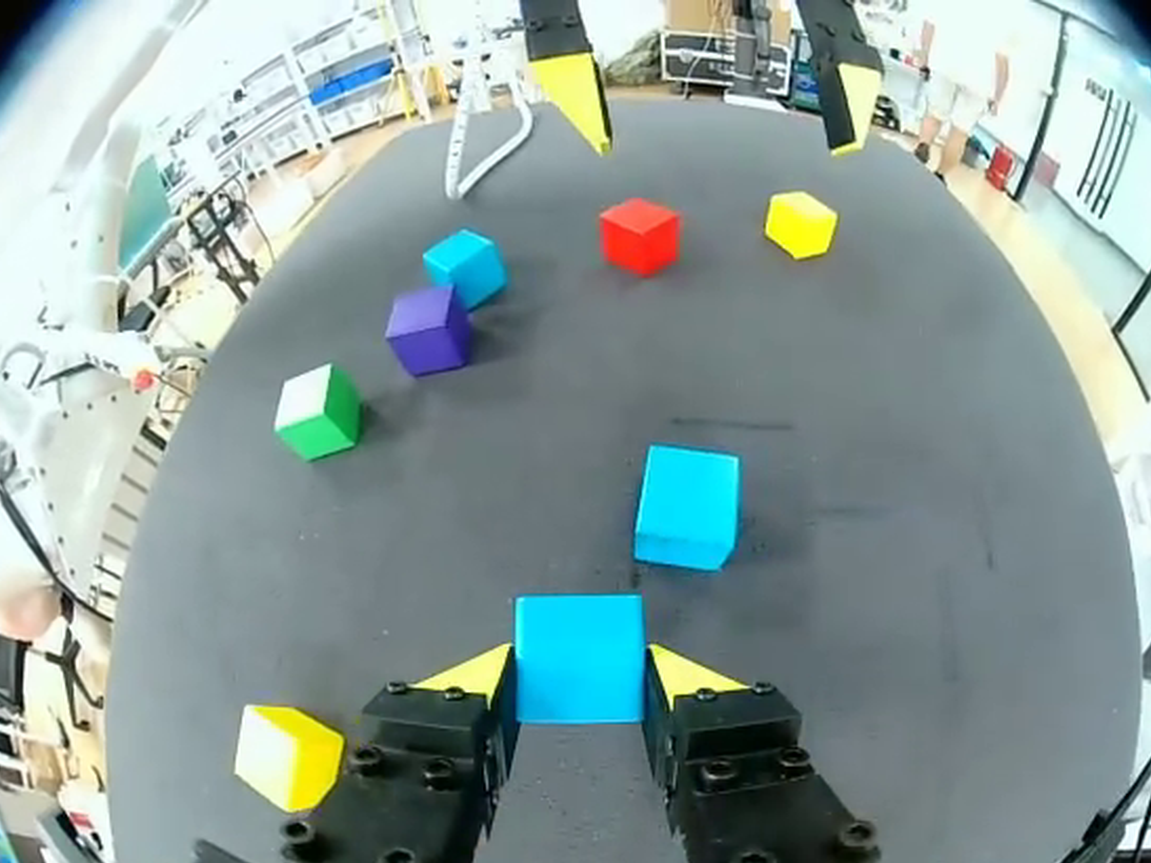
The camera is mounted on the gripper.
From this photo, how wide is the held blue cube (centimeters)? Round it.
3 cm

Please report the distance between the lens and the held blue cube. Measure in centimeters. Round it.
9 cm

